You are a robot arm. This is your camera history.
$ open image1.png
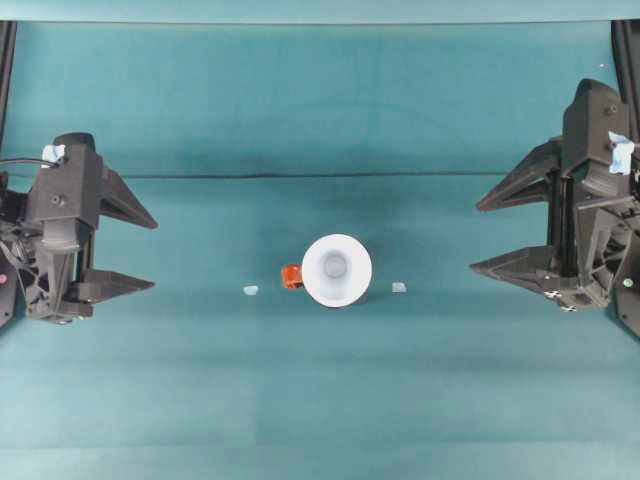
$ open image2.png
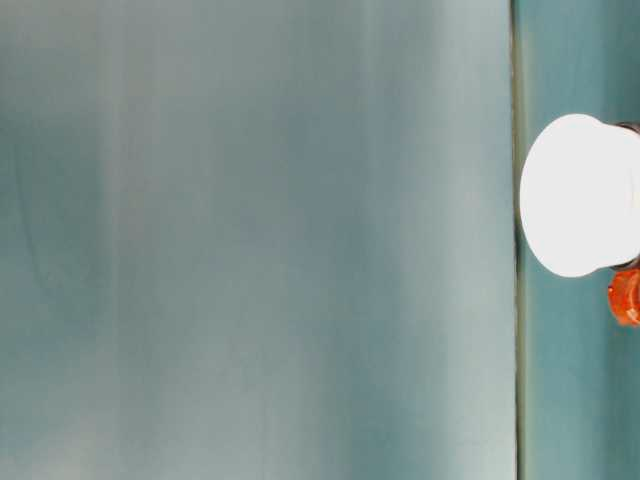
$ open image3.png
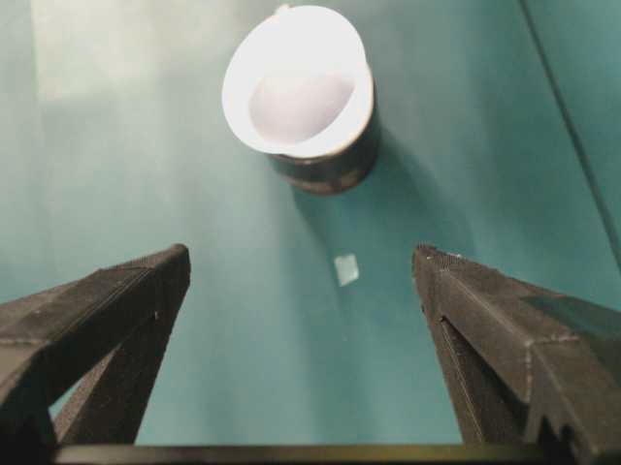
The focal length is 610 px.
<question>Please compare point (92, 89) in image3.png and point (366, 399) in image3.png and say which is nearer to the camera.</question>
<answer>point (366, 399) in image3.png</answer>
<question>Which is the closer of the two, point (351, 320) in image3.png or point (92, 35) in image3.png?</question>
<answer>point (351, 320) in image3.png</answer>
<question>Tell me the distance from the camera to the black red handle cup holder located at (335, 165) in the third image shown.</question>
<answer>approximately 33.4 cm</answer>
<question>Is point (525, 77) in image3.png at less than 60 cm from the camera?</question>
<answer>yes</answer>
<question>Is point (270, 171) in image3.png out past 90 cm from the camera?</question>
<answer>no</answer>
